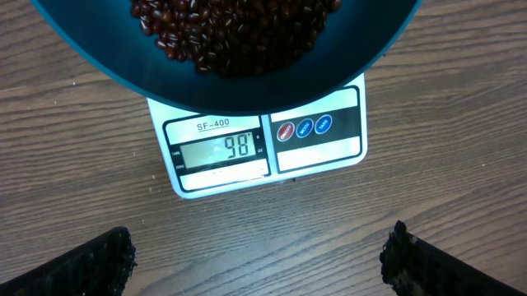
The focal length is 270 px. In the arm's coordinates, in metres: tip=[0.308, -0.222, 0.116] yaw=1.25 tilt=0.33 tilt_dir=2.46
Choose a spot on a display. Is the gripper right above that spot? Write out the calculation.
Display: at (219, 150)
Spot straight below the gripper: (246, 172)
Gap right in the picture ≈ -0.019 m
Gap up in the picture ≈ 0.017 m
Picture right, in the arm's axes = (cos(yaw), sin(yaw)) = (cos(1.25), sin(1.25)) = (0.315, 0.949)
Picture up, in the arm's axes = (-sin(yaw), cos(yaw)) = (-0.949, 0.315)
Move = gap right × picture right + gap up × picture up = -0.019 × (0.315, 0.949) + 0.017 × (-0.949, 0.315) = (-0.022, -0.013) m
Target = tip + move = (0.308, -0.222) + (-0.022, -0.013) = (0.286, -0.235) m
Distance to move = √((-0.022)² + (-0.013)²) = 0.026 m
Lined up (within 0.02 m)? 0.026 ≥ 0.02, so no
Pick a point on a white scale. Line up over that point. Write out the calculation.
White scale: at (317, 152)
Spot straight below the gripper: (246, 172)
Gap right in the picture ≈ 0.054 m
Gap up in the picture ≈ 0.014 m
Picture right, in the arm's axes = (cos(yaw), sin(yaw)) = (cos(1.25), sin(1.25)) = (0.315, 0.949)
Picture up, in the arm's axes = (-sin(yaw), cos(yaw)) = (-0.949, 0.315)
Move = gap right × picture right + gap up × picture up = 0.054 × (0.315, 0.949) + 0.014 × (-0.949, 0.315) = (0.004, 0.056) m
Target = tip + move = (0.308, -0.222) + (0.004, 0.056) = (0.312, -0.166) m
Distance to move = √(0.004² + 0.056²) = 0.056 m
Lined up before moving (within 0.02 m)? 0.056 ≥ 0.02, so no
